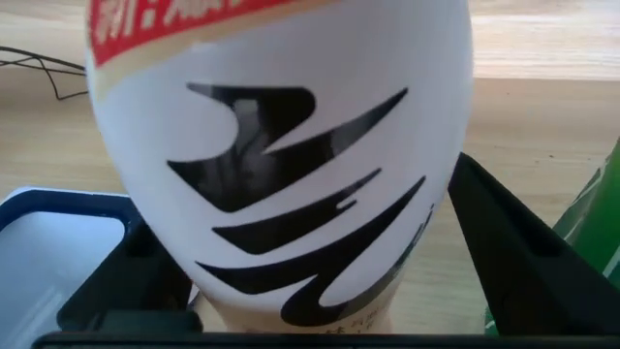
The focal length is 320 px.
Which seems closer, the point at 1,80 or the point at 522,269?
the point at 522,269

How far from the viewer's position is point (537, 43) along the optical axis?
29.0 cm

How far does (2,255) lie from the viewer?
138 millimetres

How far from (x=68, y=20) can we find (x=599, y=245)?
55.9cm

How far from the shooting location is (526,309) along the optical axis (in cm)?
7.4

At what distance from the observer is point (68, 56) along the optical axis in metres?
0.449

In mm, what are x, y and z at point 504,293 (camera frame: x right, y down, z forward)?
(51, 31, 81)

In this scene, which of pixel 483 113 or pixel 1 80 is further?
pixel 1 80

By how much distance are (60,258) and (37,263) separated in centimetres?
1.1

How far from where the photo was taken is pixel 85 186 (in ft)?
0.812

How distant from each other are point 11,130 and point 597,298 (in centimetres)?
47.4

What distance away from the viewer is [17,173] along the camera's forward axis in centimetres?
27.3

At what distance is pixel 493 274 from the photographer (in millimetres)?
86

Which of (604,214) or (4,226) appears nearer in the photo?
(604,214)

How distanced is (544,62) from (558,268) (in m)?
0.313

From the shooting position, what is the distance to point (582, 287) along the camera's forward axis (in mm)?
68

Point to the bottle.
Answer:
(290,145)

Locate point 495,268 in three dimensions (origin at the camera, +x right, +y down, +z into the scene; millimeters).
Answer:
(51, 26, 85)
